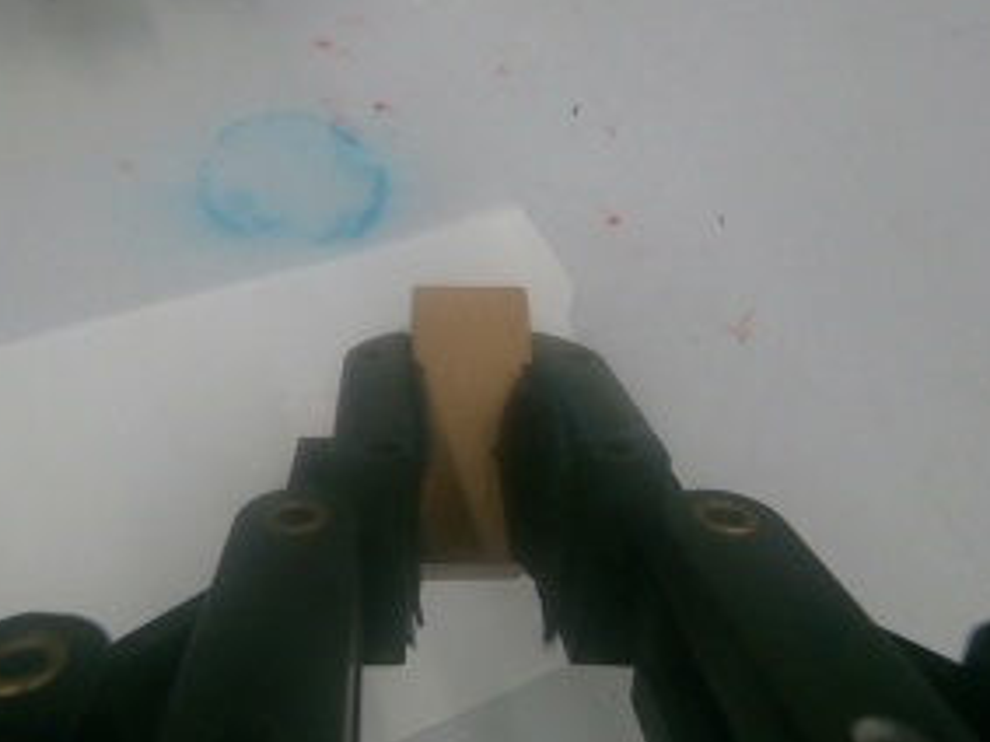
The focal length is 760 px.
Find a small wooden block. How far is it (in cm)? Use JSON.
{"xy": [470, 320], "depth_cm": 9.9}
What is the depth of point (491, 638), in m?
0.149
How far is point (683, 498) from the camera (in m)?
0.074
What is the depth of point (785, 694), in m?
0.051
